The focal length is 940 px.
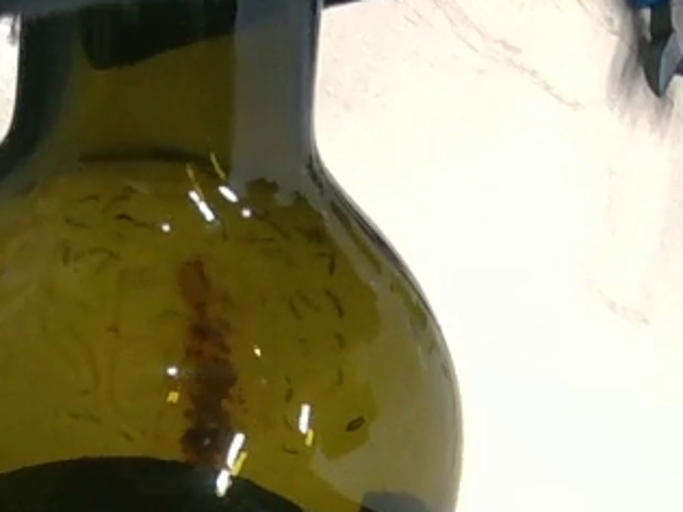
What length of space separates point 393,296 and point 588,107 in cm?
28.5

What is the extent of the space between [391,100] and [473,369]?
0.09 m

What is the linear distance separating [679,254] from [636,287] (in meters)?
0.03

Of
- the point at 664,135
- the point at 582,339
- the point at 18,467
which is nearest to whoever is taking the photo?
the point at 18,467

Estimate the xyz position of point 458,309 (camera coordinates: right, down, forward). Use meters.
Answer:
(0.036, 0.017, 0.317)

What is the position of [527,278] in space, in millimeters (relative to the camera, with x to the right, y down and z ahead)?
(60, 8, 336)

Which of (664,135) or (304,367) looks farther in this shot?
(664,135)

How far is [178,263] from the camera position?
0.08 meters

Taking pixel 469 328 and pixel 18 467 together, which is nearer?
pixel 18 467

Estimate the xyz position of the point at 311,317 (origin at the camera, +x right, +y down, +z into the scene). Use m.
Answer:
(-0.003, 0.006, 0.089)

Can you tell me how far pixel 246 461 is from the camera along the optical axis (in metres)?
0.08

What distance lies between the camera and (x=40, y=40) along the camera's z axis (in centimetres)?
8.2

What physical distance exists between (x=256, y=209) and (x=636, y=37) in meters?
0.33

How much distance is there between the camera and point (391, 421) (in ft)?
0.31

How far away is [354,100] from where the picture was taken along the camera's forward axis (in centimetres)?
30.4

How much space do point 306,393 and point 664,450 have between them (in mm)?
306

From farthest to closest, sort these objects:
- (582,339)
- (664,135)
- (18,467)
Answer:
1. (664,135)
2. (582,339)
3. (18,467)

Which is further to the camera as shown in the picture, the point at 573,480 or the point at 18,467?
the point at 573,480

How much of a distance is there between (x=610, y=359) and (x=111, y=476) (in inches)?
11.65

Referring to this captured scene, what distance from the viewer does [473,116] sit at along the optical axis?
33.3 cm

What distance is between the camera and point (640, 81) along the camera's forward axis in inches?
15.15

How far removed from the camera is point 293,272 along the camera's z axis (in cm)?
8.9

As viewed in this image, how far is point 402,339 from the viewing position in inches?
3.86
